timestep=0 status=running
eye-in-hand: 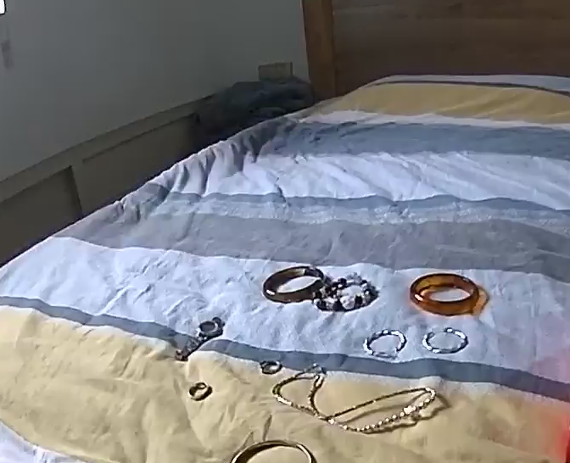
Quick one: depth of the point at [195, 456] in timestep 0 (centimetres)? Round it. 38 cm
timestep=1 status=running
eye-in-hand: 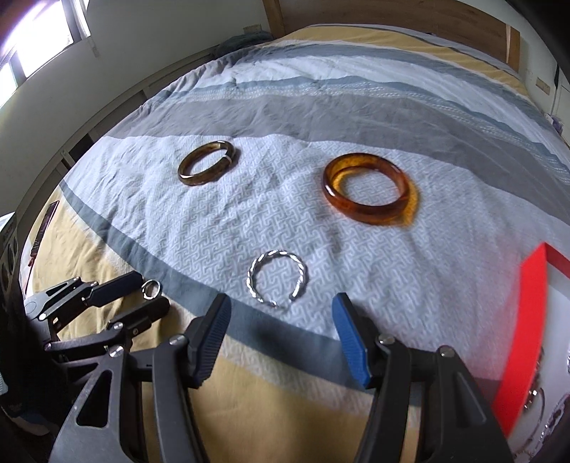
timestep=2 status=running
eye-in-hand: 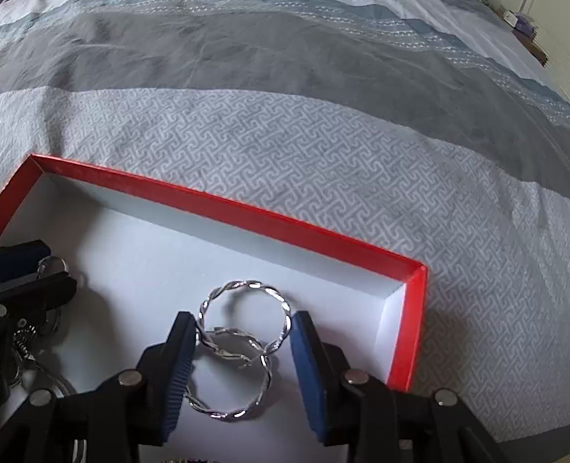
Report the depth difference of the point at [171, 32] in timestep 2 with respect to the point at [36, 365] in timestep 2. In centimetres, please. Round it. 13 cm
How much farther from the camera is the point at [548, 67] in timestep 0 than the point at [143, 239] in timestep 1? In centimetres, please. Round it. 151 cm
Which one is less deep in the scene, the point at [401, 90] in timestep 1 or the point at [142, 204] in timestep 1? the point at [142, 204] in timestep 1
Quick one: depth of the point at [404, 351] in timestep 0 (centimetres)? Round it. 45 cm
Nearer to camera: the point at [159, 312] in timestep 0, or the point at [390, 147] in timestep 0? the point at [159, 312] in timestep 0
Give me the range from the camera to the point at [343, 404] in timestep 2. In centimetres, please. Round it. 7 cm
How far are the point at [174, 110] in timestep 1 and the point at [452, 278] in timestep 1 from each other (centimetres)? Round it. 58 cm
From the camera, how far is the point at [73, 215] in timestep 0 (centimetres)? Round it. 174 cm
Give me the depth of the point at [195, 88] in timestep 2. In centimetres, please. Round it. 18 cm
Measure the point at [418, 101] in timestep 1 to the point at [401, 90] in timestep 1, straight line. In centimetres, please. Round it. 5 cm
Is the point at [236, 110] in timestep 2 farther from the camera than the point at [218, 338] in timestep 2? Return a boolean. true
